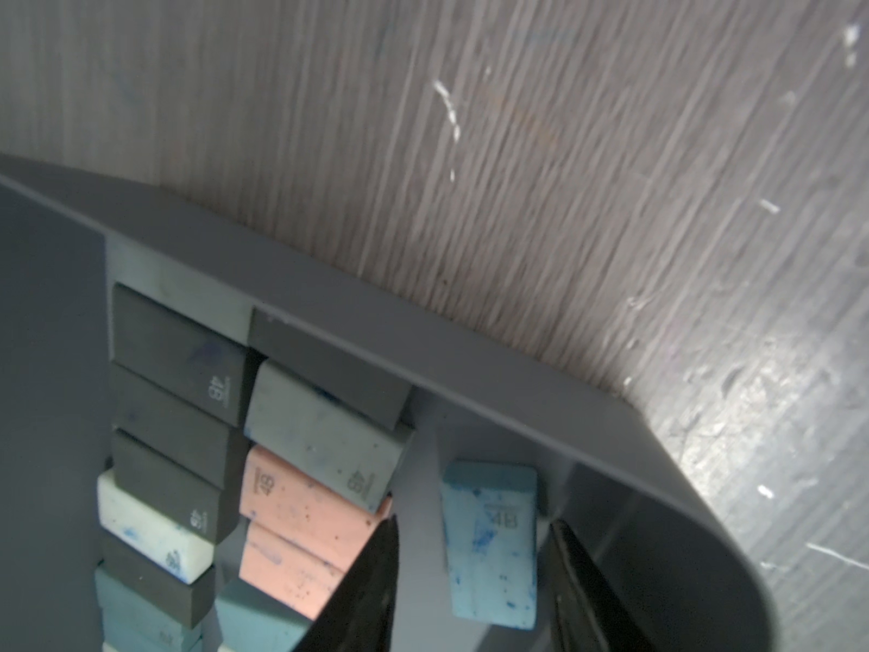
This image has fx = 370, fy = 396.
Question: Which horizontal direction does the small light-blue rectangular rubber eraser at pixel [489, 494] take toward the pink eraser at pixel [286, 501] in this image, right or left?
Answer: left

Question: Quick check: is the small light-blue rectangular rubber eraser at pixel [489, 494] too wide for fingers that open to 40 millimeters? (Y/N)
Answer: N

